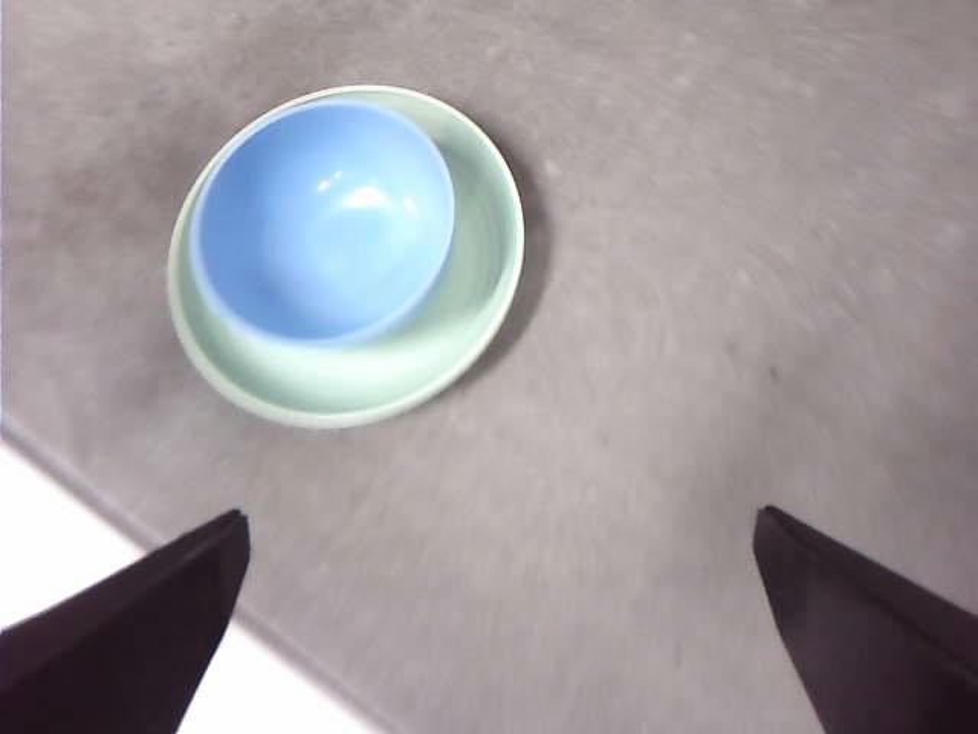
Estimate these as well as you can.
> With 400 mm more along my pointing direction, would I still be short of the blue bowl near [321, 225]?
No.
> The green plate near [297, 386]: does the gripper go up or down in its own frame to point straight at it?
Down.
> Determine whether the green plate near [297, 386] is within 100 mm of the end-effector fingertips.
No.
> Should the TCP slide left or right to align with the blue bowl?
Left.
